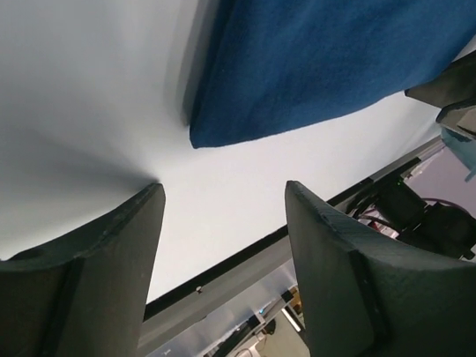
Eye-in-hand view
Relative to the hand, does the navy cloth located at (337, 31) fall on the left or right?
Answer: right
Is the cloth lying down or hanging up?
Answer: The cloth is lying down on the white surface.
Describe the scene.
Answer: A dark blue cloth rests on a smooth white surface, with dark gripper fingers reaching in from the bottom of the view. Past the edge of the surface, a cluttered area with dark and light items can be seen.
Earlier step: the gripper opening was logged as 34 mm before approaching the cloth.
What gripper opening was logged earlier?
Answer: The logged gripper opening was 34 mm.
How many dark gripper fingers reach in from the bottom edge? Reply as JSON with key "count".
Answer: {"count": 2}
